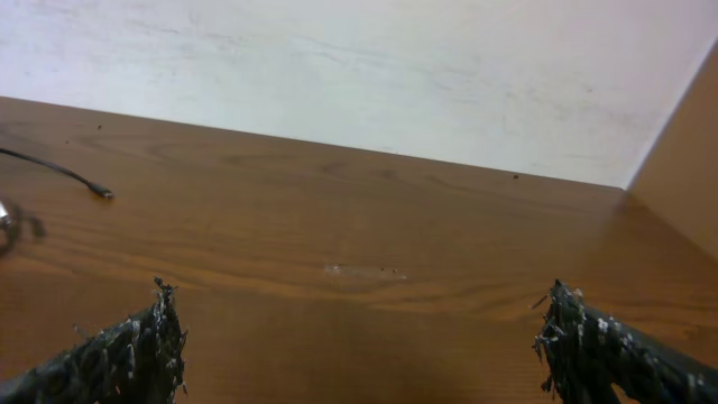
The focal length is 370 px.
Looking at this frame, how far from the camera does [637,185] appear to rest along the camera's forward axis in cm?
63.7

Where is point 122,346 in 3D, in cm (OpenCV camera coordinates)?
(-4.8, 3.0, 7.5)

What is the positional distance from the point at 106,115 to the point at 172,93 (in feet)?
0.388

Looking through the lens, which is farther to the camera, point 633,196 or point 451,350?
point 633,196

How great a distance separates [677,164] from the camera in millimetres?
572

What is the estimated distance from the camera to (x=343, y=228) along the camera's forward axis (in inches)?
16.37

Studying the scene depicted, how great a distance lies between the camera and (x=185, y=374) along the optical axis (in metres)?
0.245

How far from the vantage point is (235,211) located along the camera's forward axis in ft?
1.349

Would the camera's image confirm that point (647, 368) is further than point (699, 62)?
No

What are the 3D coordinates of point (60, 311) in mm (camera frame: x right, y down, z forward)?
(-222, 83, 270)

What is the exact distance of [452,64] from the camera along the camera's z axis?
54.6 centimetres

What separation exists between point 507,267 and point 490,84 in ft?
0.993

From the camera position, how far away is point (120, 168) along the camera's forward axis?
0.449 meters

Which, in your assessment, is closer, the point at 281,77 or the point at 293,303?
the point at 293,303

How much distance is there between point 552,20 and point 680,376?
0.591 metres

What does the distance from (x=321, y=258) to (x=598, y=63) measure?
0.519 meters

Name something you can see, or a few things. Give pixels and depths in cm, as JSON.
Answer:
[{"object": "white wall", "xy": [393, 67], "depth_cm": 54.7}]

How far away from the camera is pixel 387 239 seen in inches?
16.14
